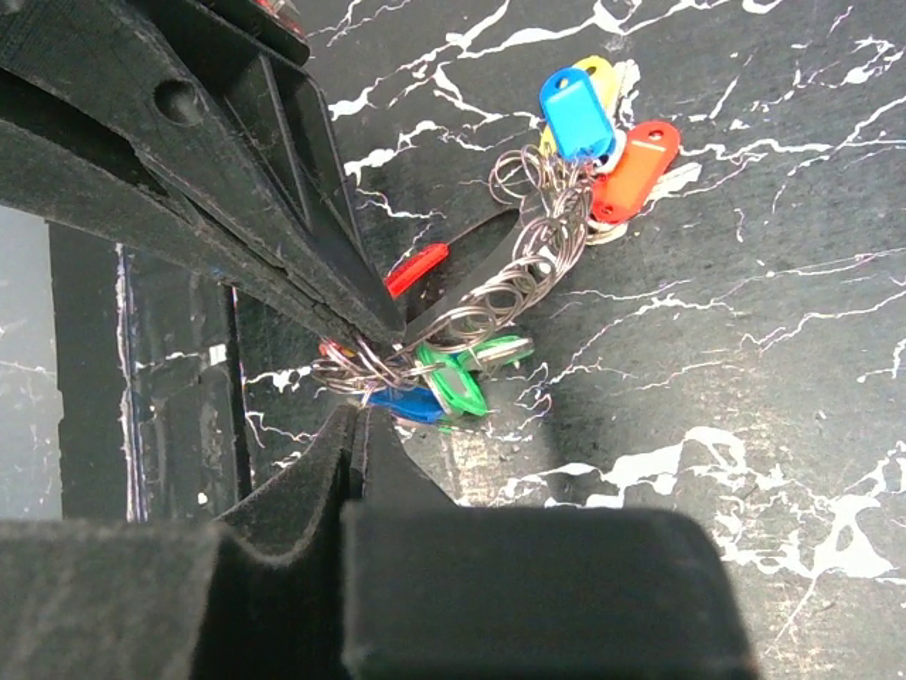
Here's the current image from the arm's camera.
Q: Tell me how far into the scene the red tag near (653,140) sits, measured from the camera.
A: 248 mm
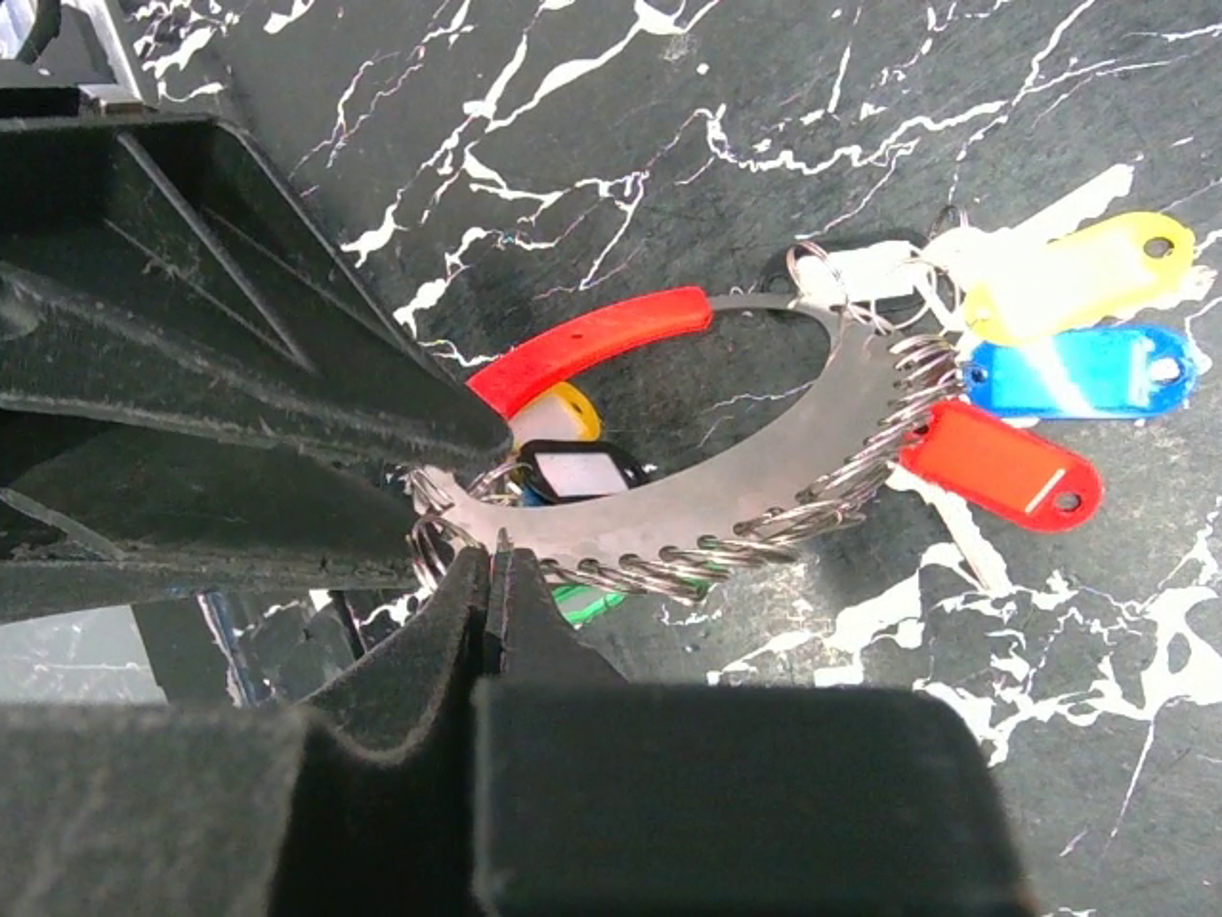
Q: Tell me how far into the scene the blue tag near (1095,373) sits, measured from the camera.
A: 197 mm
